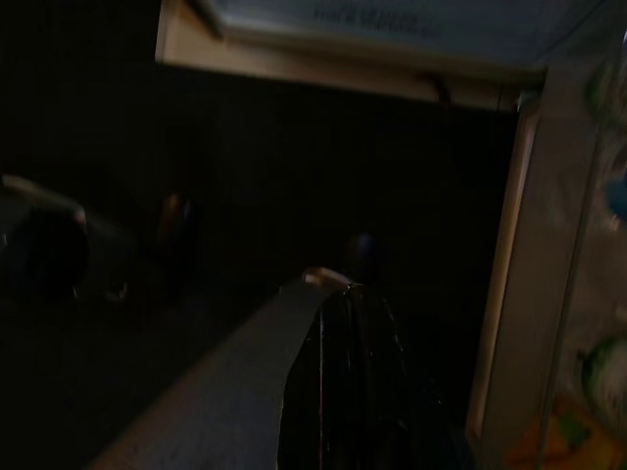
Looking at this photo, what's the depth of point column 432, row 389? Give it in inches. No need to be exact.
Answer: 3 in.
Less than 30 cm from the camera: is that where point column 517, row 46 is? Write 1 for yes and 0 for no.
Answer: 0
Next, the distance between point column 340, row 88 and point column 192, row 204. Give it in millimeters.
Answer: 311 mm.
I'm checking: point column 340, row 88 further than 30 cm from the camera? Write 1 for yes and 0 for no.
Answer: 1
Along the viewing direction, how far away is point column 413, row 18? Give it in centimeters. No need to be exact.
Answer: 52 cm.
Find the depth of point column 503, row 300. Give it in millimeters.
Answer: 623 mm.
